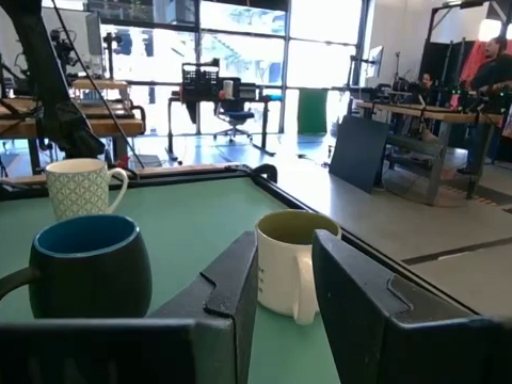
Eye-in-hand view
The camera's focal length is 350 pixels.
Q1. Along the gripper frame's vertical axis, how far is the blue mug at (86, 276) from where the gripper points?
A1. Move 0.091 meters down.

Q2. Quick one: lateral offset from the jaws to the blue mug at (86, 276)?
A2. Close to 0.137 meters to the left.

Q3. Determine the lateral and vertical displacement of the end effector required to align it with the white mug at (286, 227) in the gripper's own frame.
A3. Shift 0.021 meters to the right and 0.128 meters down.

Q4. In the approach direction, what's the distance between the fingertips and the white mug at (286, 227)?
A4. Looks like 0.277 meters.

